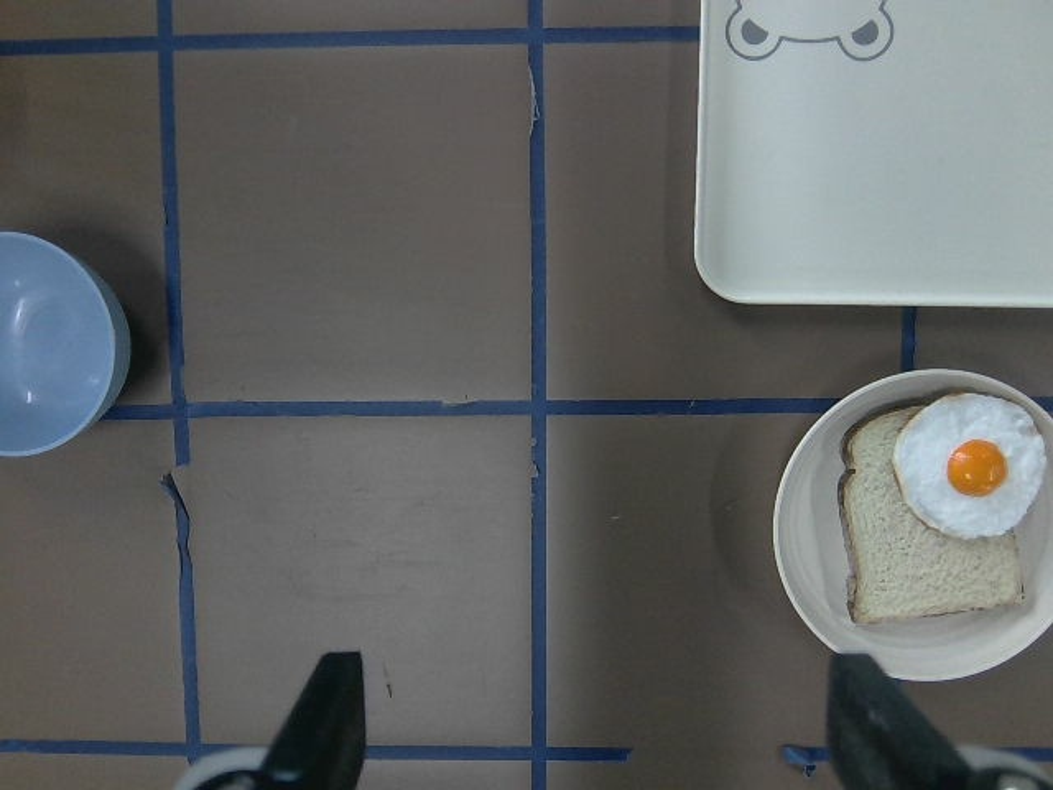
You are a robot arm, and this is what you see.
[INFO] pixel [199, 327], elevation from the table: 0.0 centimeters
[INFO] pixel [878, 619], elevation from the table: 2.0 centimeters
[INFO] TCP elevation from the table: 34.4 centimeters
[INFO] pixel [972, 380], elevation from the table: 2.4 centimeters
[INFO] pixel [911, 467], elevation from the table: 2.4 centimeters
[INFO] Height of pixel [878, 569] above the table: 2.0 centimeters
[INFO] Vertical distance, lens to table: 50.0 centimeters
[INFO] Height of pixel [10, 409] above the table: 1.5 centimeters
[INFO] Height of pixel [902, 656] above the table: 1.7 centimeters
